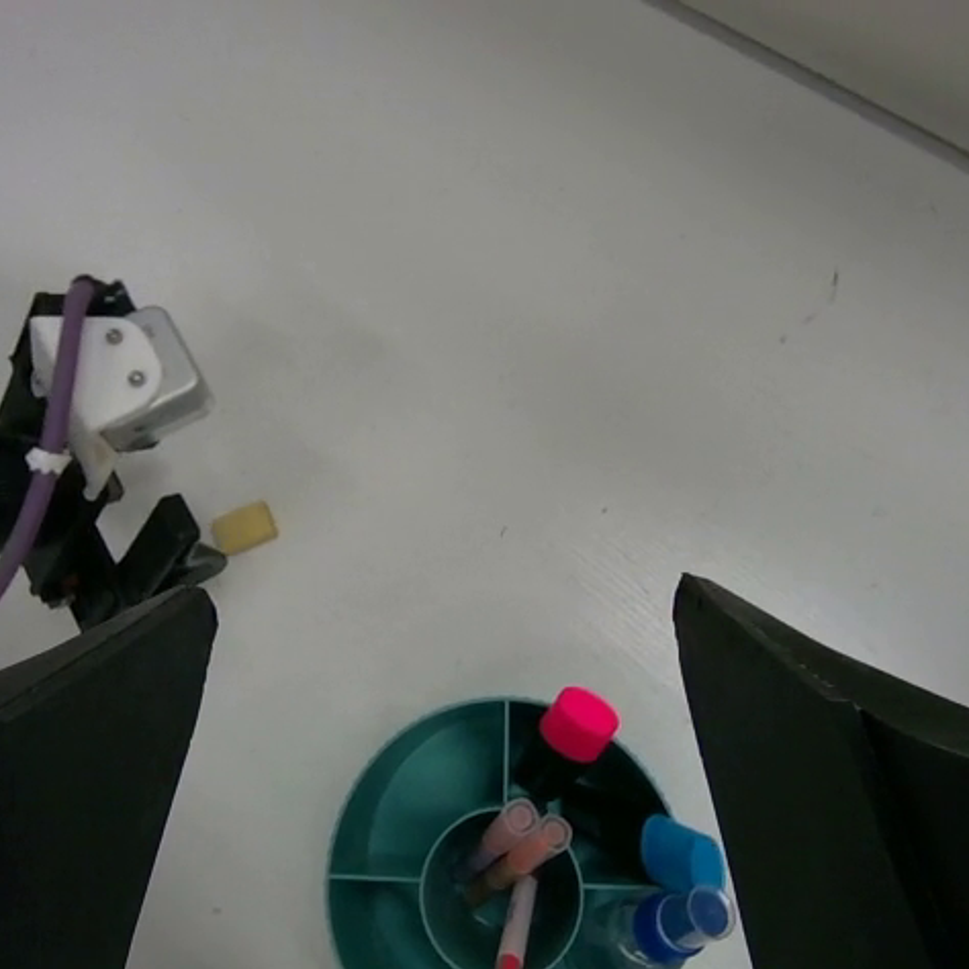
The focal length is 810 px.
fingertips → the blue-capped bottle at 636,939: 21 centimeters
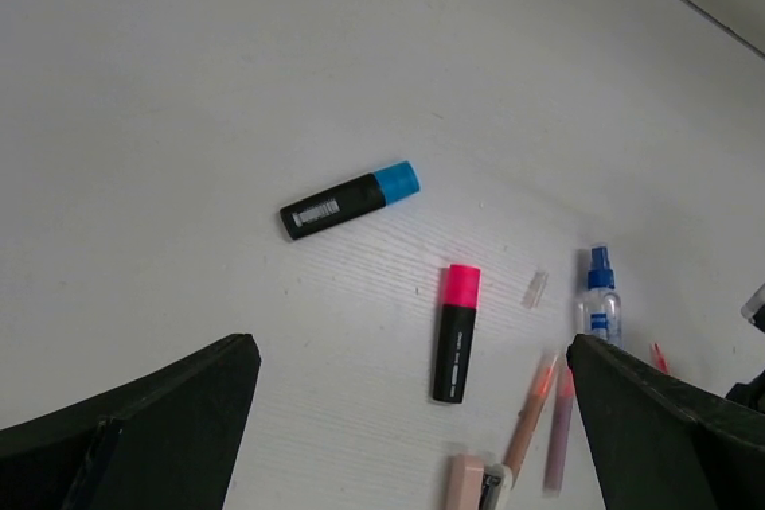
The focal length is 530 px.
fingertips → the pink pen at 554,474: 33 centimeters
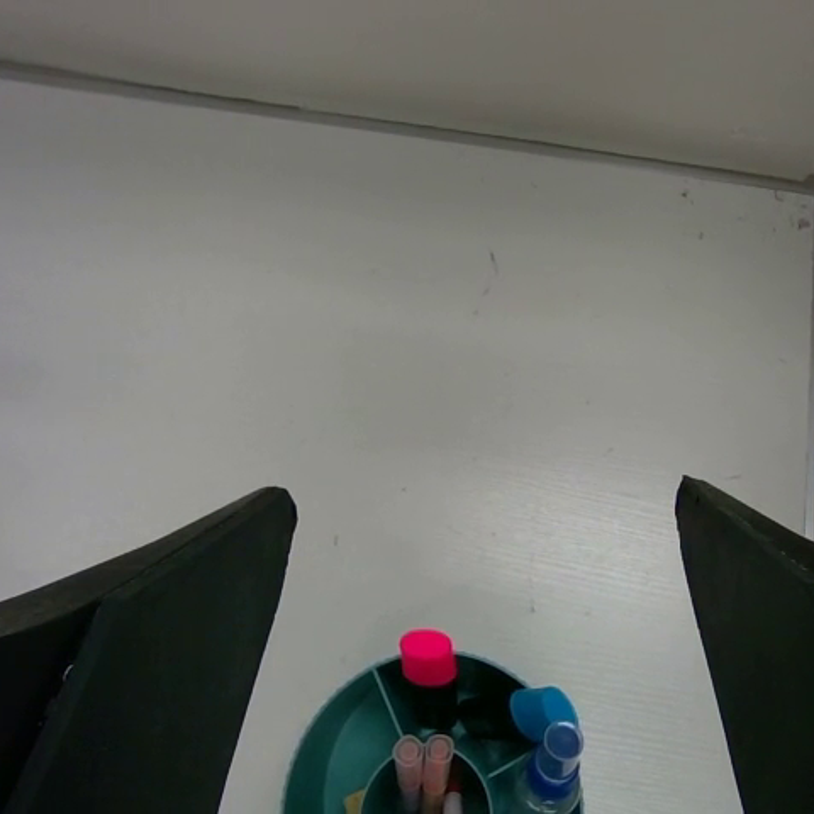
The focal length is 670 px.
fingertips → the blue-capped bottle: 21 centimeters
